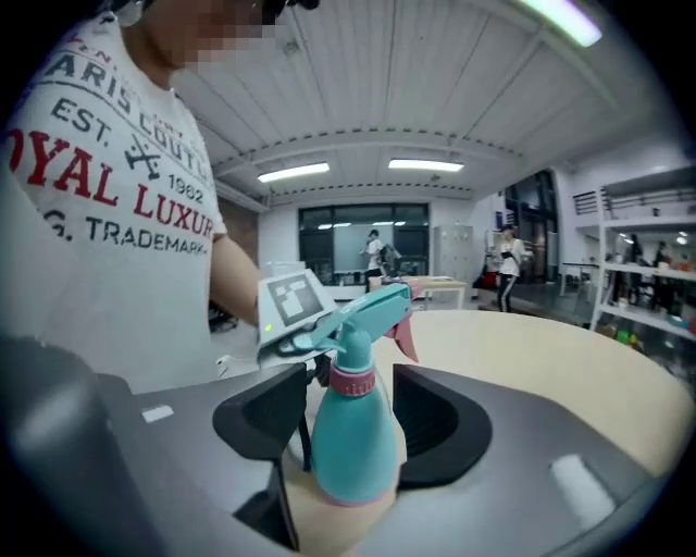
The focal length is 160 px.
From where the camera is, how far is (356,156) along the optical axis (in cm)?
251.7

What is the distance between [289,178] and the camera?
3211 mm

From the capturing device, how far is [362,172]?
10.120ft

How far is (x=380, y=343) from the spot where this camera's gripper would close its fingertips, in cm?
38.9

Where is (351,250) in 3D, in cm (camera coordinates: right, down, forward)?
(9.5, -86.0, 438.5)

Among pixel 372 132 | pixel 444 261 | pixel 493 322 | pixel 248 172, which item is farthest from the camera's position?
pixel 444 261

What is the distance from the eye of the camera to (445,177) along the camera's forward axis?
9.801 feet

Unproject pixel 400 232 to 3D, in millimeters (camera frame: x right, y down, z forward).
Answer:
(1407, -1351, 4197)

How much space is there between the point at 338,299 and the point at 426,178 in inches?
146.83

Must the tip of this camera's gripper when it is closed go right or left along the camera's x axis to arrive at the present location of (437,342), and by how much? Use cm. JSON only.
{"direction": "right", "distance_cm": 26.9}

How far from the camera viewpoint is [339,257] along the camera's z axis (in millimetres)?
4433

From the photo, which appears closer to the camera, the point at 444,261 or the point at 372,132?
the point at 372,132

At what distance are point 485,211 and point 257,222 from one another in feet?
20.82

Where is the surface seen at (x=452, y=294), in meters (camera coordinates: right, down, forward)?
(2.535, 0.283, 3.592)

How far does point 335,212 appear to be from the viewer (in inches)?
168.16

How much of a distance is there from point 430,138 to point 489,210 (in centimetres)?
322.6

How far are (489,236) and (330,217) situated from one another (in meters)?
4.34

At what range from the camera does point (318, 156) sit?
247.6 cm

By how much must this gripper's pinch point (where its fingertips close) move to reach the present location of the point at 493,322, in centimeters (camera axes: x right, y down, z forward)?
(55.2, 9.7, 38.6)

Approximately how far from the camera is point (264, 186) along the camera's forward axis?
3352 millimetres

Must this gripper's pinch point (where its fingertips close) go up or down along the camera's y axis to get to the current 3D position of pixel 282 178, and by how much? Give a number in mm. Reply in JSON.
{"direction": "up", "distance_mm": 2357}

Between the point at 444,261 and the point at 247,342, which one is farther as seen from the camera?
the point at 444,261

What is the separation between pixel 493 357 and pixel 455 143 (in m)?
2.96

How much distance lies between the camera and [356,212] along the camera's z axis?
13.881ft

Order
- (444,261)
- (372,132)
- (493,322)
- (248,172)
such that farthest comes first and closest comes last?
(444,261) > (248,172) > (372,132) > (493,322)

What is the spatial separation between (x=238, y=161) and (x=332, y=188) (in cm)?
231.2

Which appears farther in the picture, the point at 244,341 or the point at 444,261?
the point at 444,261
